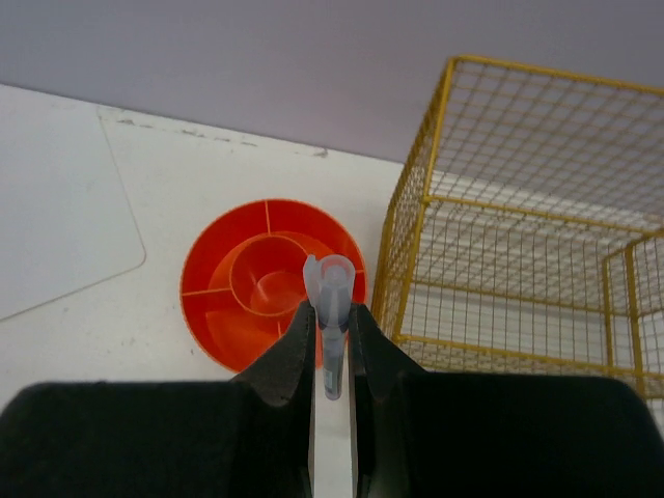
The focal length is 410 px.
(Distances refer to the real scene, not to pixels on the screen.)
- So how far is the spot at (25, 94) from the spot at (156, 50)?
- 21.7 cm.
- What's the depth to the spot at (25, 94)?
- 47.6 cm.
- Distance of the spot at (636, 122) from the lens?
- 34.3 cm.
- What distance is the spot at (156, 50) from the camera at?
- 38.3 cm.
